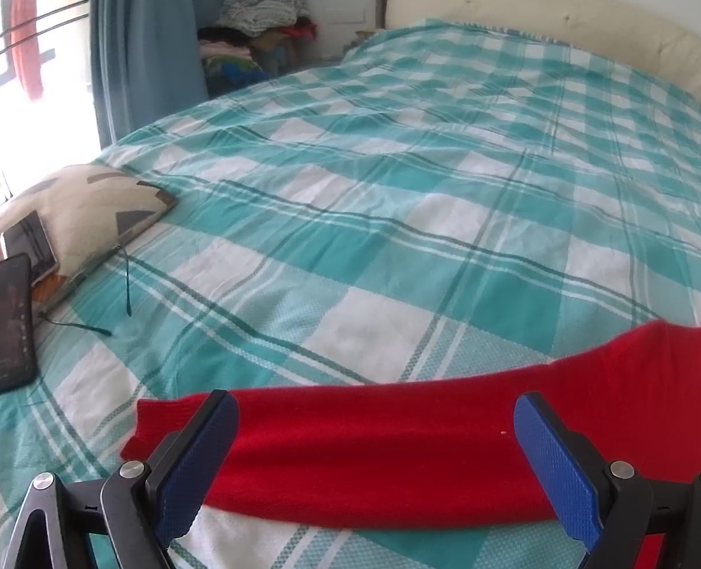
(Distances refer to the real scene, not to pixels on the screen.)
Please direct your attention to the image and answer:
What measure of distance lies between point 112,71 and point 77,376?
157.4 centimetres

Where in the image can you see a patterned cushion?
(61, 223)

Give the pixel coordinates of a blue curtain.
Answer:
(148, 21)

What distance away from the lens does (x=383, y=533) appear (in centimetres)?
16.2

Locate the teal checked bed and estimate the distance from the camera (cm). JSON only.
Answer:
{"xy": [437, 188], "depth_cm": 41.5}

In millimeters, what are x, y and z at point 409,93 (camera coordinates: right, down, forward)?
(148, -505, 838)

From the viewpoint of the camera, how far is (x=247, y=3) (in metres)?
1.500

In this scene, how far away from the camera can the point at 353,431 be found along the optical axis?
0.673 feet

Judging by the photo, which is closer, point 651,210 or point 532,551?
point 532,551

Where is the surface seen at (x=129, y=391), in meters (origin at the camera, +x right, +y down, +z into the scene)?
(-0.179, 0.084, 0.239)

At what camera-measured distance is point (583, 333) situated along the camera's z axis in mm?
245

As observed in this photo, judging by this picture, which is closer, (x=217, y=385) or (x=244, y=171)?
(x=217, y=385)

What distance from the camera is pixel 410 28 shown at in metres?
1.217

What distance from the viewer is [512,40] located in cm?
102.2

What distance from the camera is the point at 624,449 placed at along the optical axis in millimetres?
169

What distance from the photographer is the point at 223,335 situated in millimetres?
278

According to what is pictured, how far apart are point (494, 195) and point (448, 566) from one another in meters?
0.386

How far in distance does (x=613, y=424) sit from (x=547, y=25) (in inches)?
59.04

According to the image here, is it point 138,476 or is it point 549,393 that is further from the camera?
point 549,393

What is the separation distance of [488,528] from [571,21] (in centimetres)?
161.3
